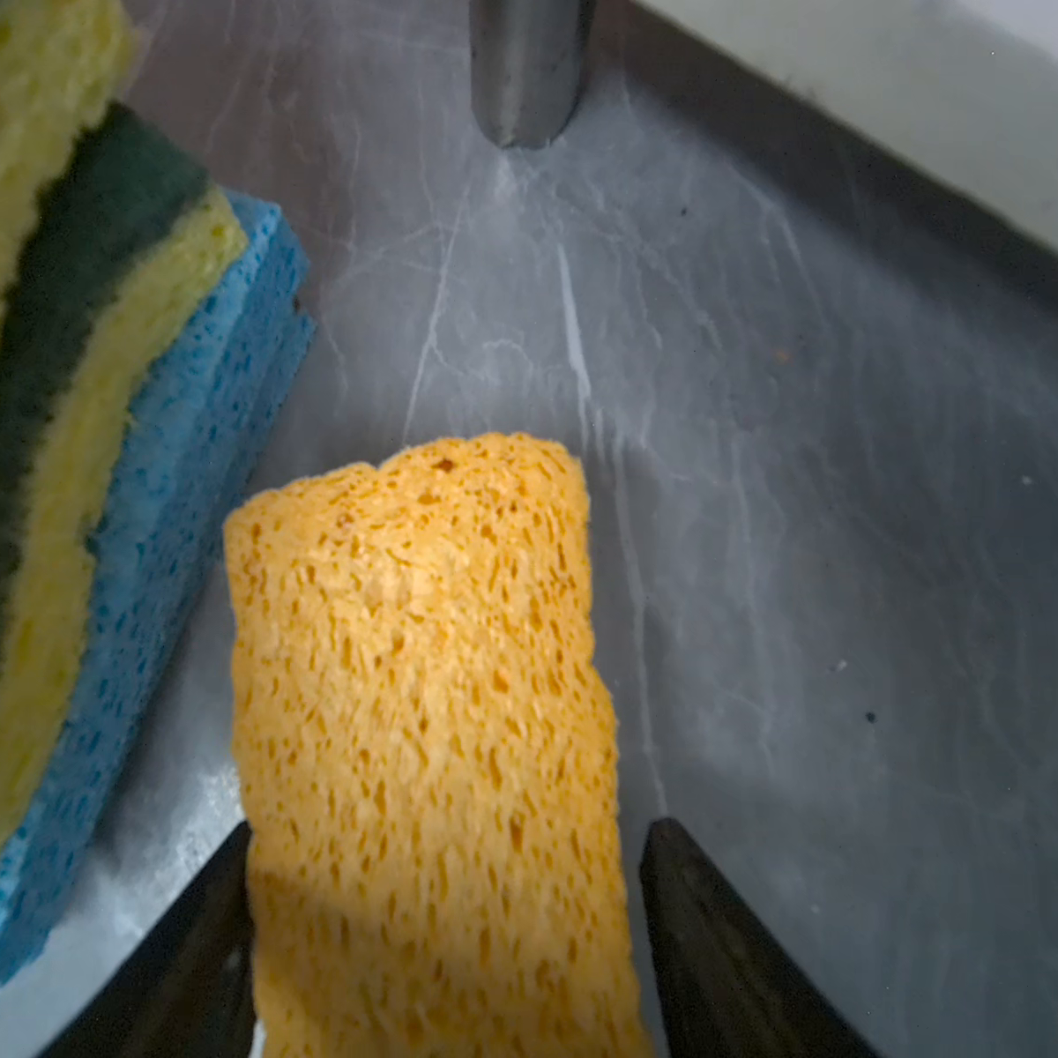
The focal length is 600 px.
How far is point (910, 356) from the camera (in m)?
0.123
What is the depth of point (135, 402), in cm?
9.2
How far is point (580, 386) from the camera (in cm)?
12.4
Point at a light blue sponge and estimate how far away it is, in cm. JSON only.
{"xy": [214, 391], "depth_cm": 9.6}
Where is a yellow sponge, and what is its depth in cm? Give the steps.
Location: (426, 721)
Opposite edges: (242, 780), (614, 740)
Apparent size = √((614 - 242)² + (780 - 740)²) = 374 px
Actual size ≈ 5.3 cm
Depth = focal length × actual size / apparent size = 600 × 5.3 / 374 = 8.5 cm
